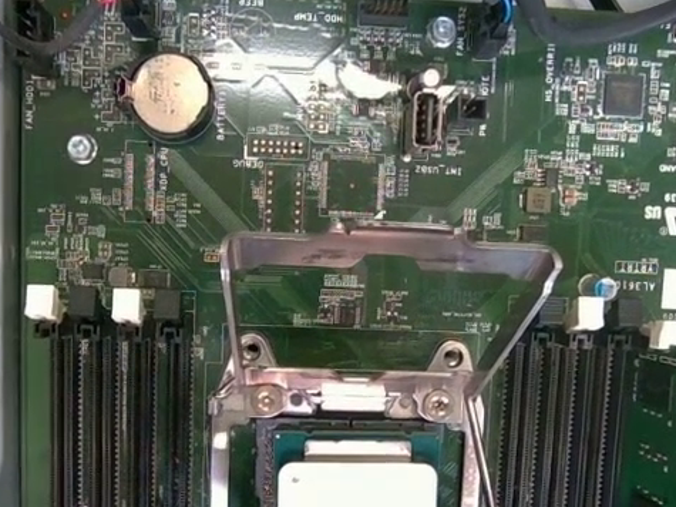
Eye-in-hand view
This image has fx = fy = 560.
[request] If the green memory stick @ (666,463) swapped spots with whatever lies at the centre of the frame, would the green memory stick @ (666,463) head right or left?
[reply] left
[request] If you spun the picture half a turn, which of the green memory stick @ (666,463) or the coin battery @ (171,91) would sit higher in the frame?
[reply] the green memory stick
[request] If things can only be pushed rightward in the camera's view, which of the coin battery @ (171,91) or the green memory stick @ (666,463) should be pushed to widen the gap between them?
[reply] the green memory stick
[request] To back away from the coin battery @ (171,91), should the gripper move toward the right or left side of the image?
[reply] right
